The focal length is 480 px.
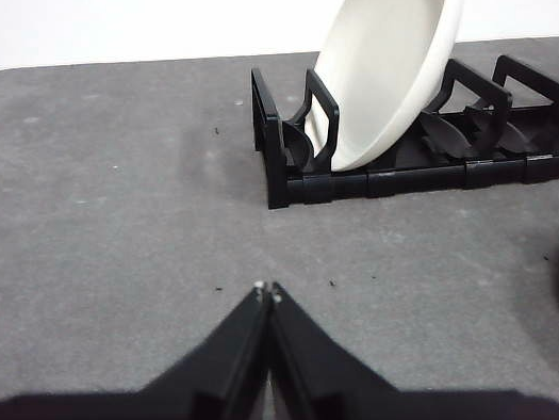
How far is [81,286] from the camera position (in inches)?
12.13

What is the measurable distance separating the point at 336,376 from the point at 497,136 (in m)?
0.357

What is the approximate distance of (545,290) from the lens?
0.304m

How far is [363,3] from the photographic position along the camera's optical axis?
44.4 centimetres

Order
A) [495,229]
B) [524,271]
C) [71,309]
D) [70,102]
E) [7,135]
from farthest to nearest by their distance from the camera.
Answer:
1. [70,102]
2. [7,135]
3. [495,229]
4. [524,271]
5. [71,309]

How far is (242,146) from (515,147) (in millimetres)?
243

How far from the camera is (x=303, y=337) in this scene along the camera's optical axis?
9.8cm

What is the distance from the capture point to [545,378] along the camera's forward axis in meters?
0.251

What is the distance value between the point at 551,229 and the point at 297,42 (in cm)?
49.6

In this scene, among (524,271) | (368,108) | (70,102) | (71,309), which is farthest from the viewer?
(70,102)

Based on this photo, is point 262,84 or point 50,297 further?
point 262,84

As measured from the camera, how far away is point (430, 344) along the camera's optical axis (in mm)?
269

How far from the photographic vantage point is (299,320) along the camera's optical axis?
106 millimetres

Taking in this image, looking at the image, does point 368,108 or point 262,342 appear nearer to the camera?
point 262,342

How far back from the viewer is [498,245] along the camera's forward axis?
13.42 inches

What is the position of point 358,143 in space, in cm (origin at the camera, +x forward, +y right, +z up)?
(38.7, 6.3, 5.3)

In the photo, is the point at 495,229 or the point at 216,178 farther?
the point at 216,178

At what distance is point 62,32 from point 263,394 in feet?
2.318

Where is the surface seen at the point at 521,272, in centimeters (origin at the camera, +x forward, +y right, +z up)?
(31.7, 15.5, -4.0)

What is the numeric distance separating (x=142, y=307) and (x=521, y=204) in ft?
0.960

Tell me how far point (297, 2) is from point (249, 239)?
19.05 inches

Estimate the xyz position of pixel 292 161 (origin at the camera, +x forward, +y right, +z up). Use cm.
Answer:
(42.4, 1.1, 4.3)

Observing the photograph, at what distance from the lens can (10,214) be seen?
376mm
